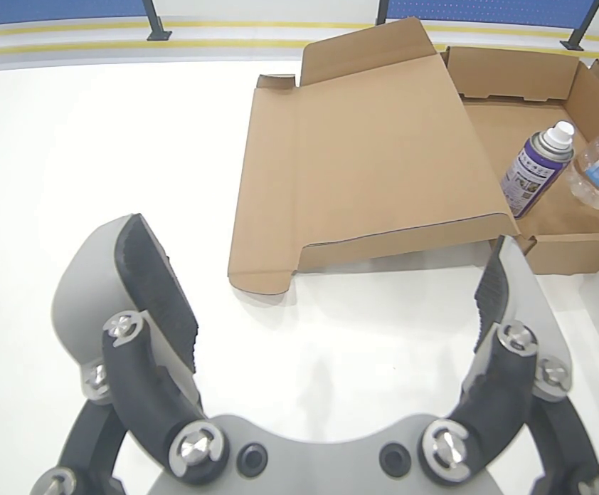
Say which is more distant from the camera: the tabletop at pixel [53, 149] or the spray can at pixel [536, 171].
The tabletop, I'd say.
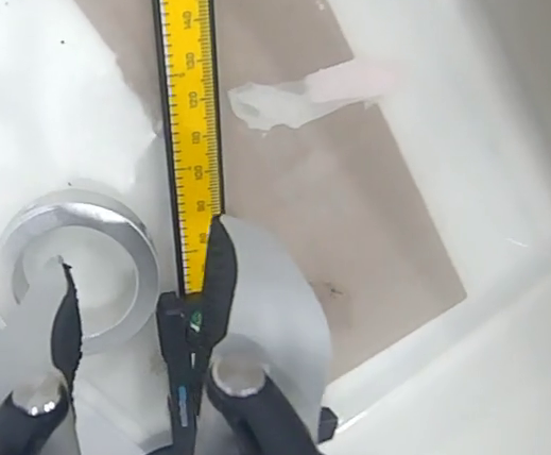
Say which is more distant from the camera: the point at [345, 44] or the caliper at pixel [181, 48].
The point at [345, 44], I'd say.
